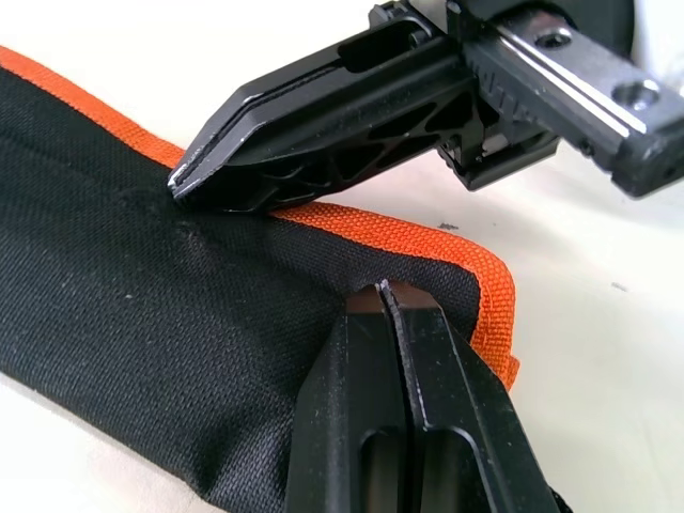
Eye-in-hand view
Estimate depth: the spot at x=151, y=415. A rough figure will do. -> 0.08 metres
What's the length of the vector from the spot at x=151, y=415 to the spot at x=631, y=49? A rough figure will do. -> 0.12 metres
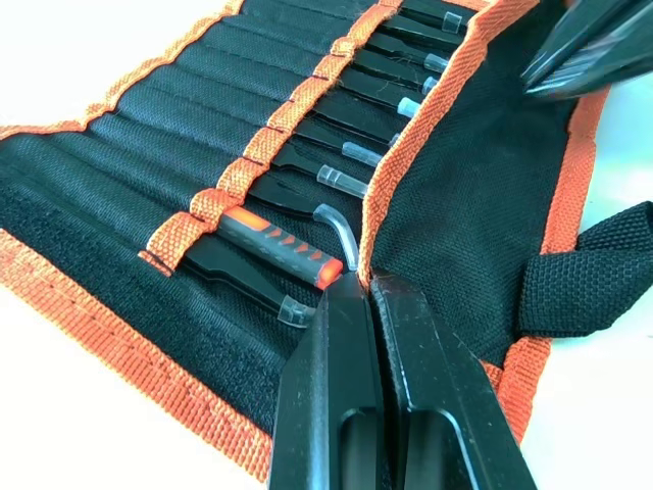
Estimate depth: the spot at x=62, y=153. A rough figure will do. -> 0.13 metres
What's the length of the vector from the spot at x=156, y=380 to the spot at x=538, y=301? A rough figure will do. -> 0.10 metres
